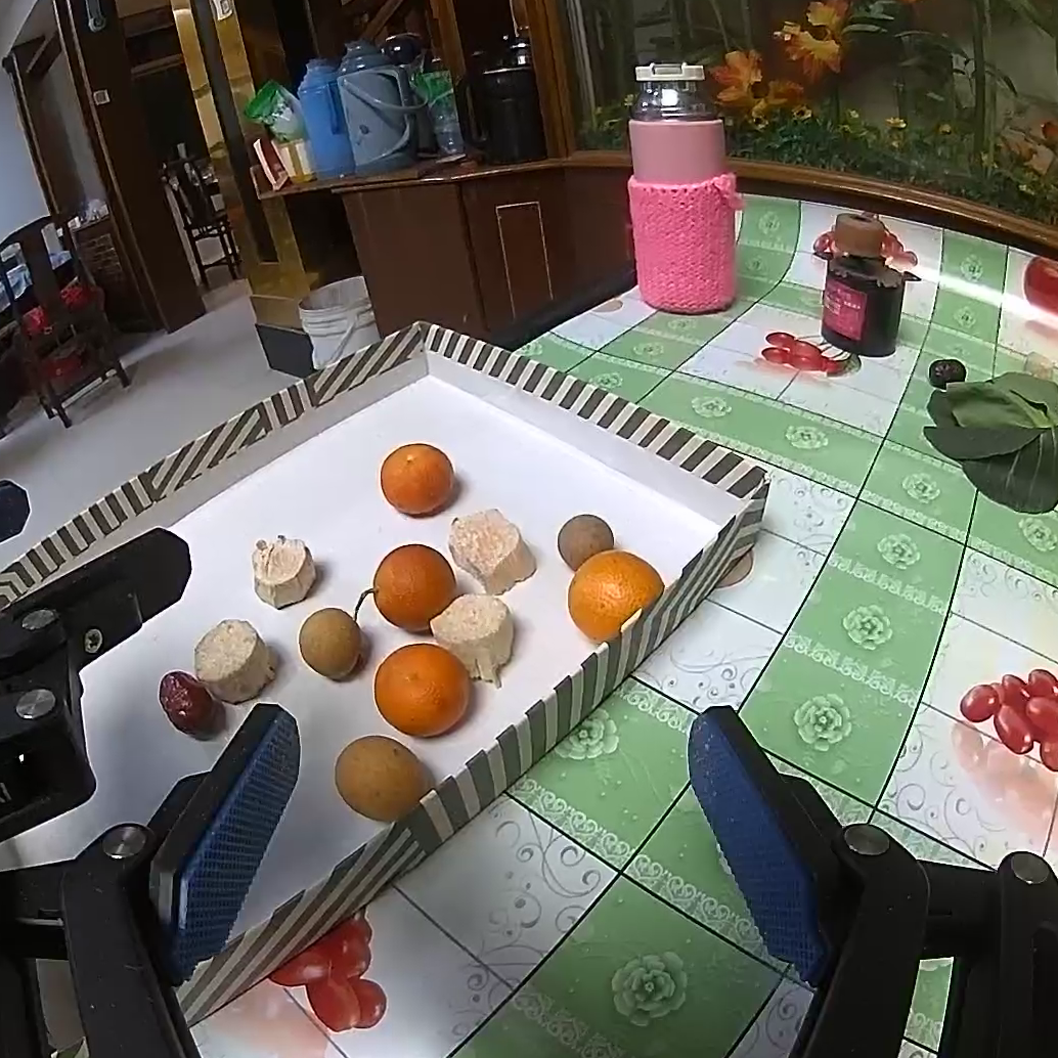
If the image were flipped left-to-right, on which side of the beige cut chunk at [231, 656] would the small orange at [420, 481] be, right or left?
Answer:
Left.
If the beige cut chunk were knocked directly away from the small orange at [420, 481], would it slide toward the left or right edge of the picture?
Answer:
Left.
